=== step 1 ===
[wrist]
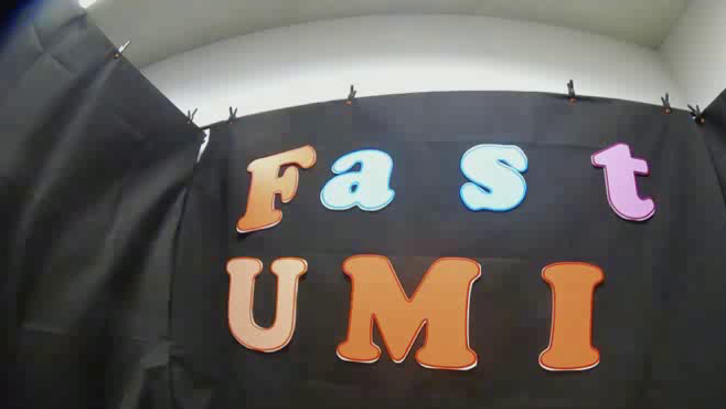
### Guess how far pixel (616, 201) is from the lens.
about 0.835 m

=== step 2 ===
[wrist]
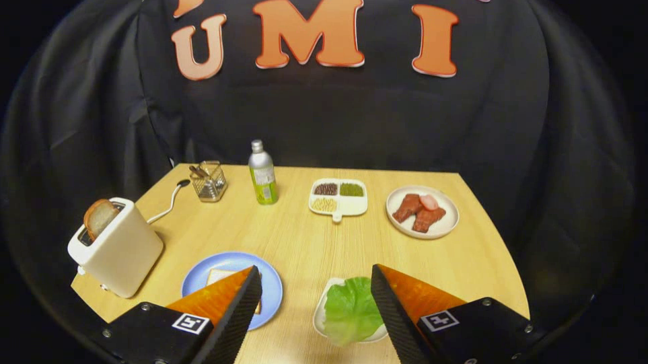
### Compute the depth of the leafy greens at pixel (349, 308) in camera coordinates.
about 0.245 m

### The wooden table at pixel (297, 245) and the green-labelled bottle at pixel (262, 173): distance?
about 0.218 m

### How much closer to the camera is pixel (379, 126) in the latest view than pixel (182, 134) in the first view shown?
0.754 m

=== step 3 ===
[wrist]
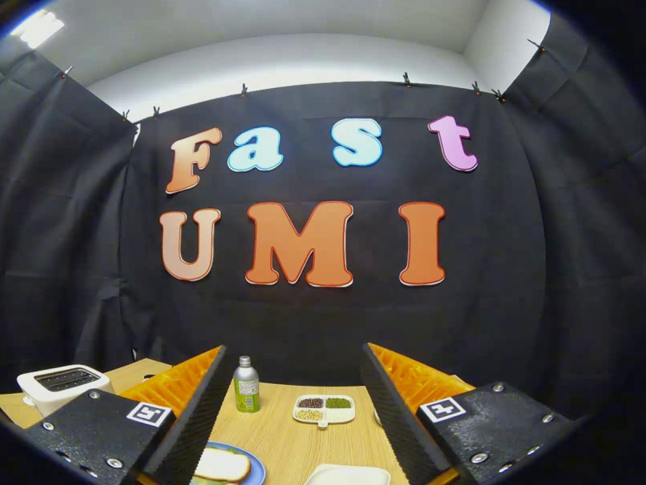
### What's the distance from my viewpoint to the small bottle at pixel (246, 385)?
about 0.528 m

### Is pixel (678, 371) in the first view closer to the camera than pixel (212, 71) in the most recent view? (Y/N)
Y

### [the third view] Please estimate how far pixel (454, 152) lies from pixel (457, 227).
about 0.341 m

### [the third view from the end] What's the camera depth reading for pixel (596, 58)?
about 1.652 m

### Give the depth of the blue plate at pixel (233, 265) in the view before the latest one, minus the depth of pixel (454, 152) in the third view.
-0.483 m

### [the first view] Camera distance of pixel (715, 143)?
about 0.763 m

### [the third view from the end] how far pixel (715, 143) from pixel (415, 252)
about 1.097 m

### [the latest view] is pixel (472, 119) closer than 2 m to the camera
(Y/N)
Y

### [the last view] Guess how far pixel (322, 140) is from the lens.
about 0.944 m

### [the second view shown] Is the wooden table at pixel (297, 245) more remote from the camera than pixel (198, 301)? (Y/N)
Y

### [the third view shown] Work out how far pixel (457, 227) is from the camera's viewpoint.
about 0.836 m

